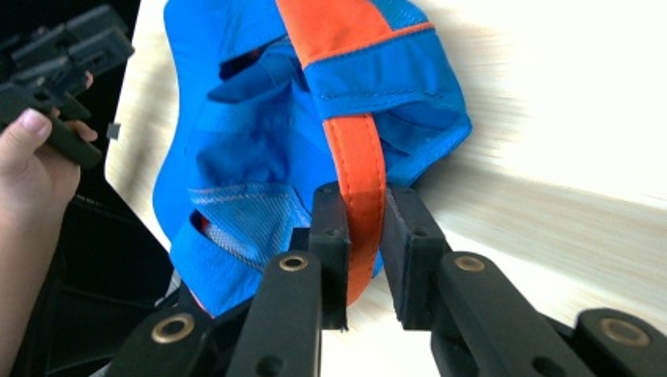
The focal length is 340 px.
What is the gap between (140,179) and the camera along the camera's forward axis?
1.225 ft

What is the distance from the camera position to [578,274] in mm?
109

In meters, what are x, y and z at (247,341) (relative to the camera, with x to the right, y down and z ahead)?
(-0.013, 0.024, 0.053)

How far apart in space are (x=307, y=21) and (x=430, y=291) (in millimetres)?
85

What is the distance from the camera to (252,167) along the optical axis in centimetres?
18.2

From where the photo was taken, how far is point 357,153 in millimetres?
101

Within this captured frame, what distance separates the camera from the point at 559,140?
11.6cm

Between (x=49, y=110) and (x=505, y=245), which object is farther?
(x=49, y=110)

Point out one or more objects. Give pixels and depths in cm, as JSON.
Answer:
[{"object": "orange strap", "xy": [357, 148], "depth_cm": 10.1}]

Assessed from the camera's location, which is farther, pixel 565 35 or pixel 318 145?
pixel 318 145

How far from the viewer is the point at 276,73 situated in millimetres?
184

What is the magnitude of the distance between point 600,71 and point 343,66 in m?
0.08

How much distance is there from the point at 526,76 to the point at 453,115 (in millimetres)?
38

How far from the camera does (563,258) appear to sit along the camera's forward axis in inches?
4.39

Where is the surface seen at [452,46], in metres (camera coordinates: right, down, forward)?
(0.052, -0.062, 0.146)

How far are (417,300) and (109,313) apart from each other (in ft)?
1.67

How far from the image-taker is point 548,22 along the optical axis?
0.12m
